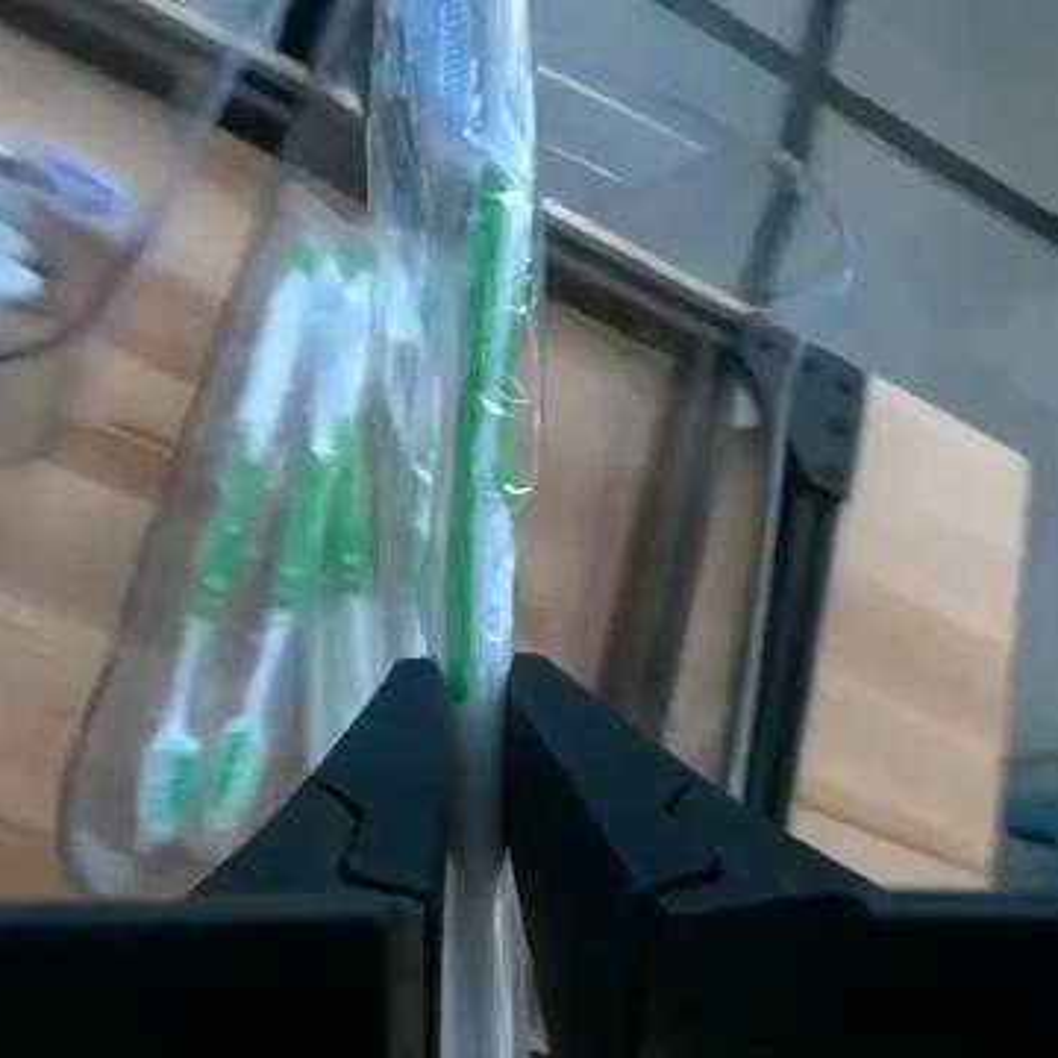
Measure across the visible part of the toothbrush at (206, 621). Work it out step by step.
Actual size ≈ 20.0 cm
Endpoints: (153, 847), (294, 249)
Size in the image = sqrt((294 - 153)^2 + (847 - 249)^2) = 614 px
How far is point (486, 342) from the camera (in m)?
0.121
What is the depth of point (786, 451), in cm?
36.1
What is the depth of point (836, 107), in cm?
174.9
